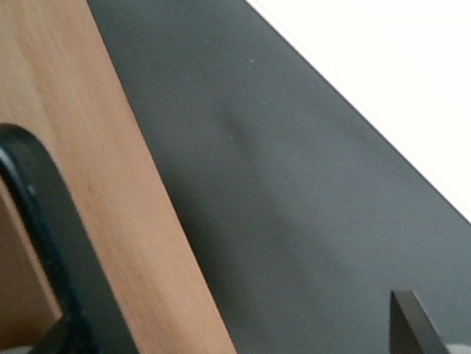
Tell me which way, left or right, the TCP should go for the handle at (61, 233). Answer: Left, judging by the image.
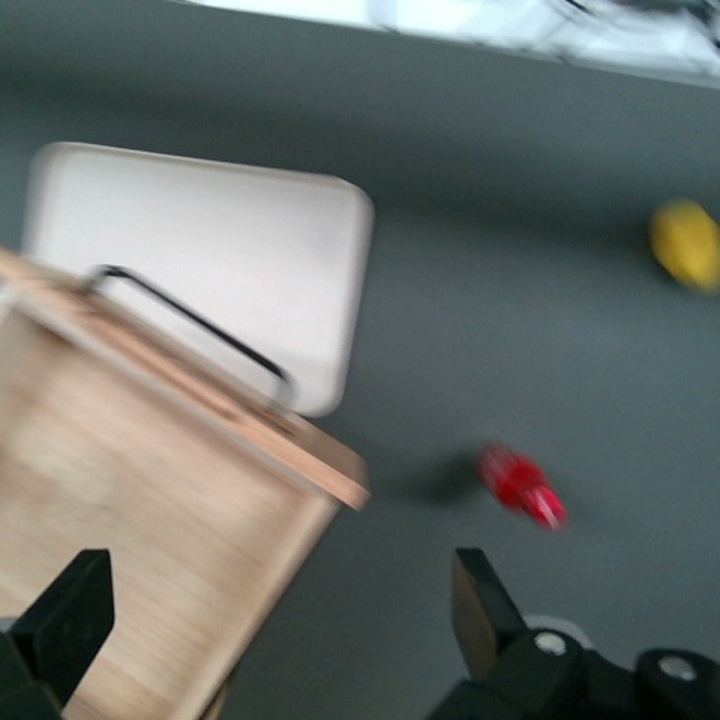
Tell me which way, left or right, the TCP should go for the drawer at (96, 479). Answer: Left, judging by the image.
